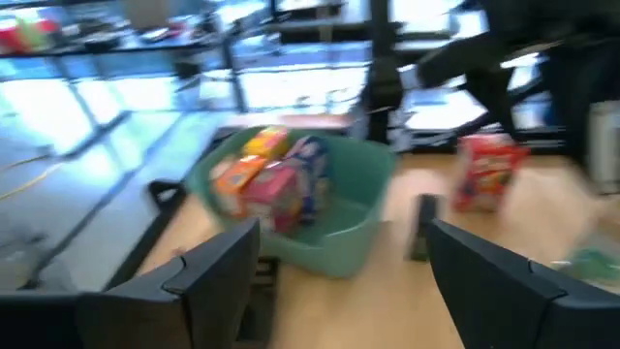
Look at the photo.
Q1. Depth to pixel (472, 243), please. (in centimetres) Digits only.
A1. 8.3

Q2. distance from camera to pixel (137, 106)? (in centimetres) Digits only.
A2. 295.9

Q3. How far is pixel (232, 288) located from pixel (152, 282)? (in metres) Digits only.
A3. 0.023

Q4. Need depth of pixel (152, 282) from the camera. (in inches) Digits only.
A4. 2.5

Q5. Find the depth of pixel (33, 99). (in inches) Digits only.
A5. 127.2

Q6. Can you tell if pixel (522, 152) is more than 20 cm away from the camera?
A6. yes

